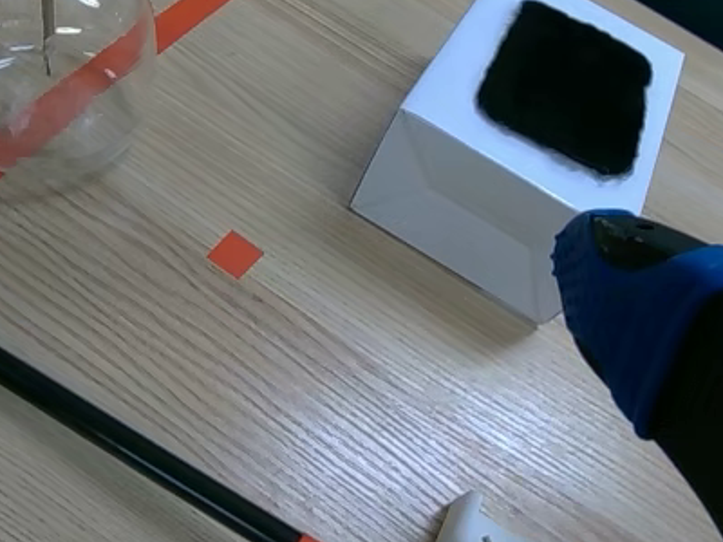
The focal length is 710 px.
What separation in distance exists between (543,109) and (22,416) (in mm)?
249

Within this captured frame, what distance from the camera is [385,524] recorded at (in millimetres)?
291

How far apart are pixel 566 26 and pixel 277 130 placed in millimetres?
156

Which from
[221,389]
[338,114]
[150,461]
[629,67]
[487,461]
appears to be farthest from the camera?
[338,114]

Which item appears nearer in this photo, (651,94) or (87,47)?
(87,47)

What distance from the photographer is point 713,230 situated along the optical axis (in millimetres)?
437

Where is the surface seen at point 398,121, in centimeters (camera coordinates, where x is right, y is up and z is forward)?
(1.6, 6.4, 30.3)

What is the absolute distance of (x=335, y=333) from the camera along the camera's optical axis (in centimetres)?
32.4

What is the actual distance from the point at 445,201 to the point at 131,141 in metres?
0.152

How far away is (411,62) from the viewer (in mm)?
430

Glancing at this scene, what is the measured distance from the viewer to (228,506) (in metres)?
0.249

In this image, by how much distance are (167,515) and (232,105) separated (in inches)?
8.14

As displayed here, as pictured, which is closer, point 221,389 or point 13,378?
point 13,378

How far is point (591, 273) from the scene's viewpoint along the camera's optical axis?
99 mm

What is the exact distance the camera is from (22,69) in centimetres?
25.2

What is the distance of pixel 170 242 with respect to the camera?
1.049ft

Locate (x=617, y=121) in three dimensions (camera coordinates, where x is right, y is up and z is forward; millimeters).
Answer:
(116, 68, 322)

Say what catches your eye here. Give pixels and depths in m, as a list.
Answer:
- rod (140, 457): 0.253 m
- white box (465, 190): 0.316 m
